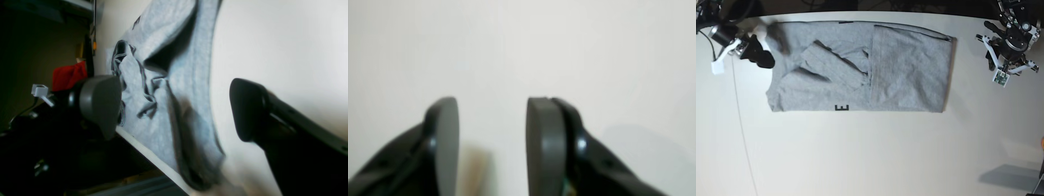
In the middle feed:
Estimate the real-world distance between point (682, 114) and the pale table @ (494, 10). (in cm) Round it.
Approximately 13 centimeters
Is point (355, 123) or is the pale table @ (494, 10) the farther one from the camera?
Point (355, 123)
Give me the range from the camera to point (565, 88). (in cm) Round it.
Approximately 19 centimeters
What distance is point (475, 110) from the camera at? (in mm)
Approximately 219 millimeters
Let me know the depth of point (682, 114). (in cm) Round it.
Approximately 17 centimeters
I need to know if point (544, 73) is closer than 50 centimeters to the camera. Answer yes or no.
Yes
